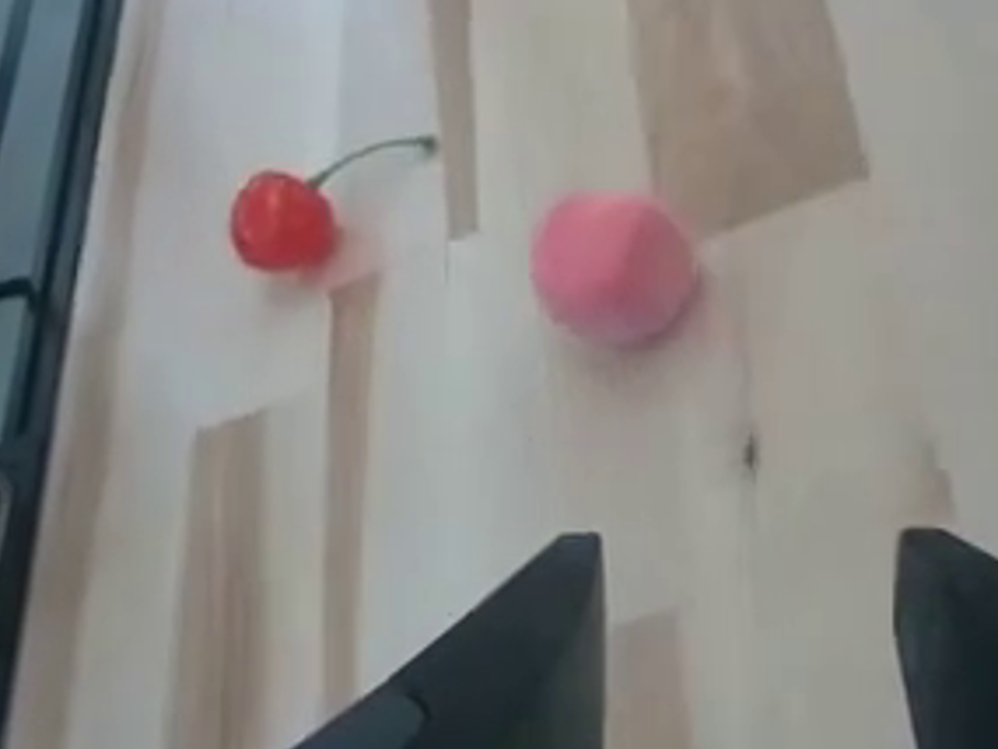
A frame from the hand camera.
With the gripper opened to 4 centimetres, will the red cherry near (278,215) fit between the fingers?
yes
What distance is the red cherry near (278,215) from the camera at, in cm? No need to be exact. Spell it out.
twenty-seven centimetres
